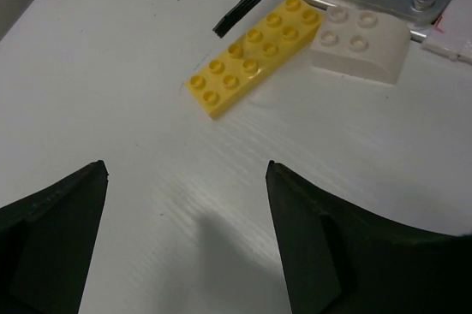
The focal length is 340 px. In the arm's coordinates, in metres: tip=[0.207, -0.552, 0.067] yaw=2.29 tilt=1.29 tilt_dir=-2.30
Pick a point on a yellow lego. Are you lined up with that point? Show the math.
Yellow lego: pixel (288, 28)
Where the gripper would land if it went straight down: (228, 196)
Gap right in the image ≈ 0.048 m
Gap up in the image ≈ 0.099 m
Image right, in the arm's axes = (cos(yaw), sin(yaw)) = (cos(2.29), sin(2.29)) = (-0.659, 0.752)
Image up, in the arm's axes = (-sin(yaw), cos(yaw)) = (-0.752, -0.659)
Move = gap right × image right + gap up × image up = 0.048 × (-0.659, 0.752) + 0.099 × (-0.752, -0.659) = (-0.106, -0.029) m
Goal = tip + move = (0.207, -0.552) + (-0.106, -0.029) = (0.101, -0.581) m
Length of the move = √((-0.106)² + (-0.029)²) = 0.110 m
Lined up (within 0.02 m)? 0.110 ≥ 0.02, so no
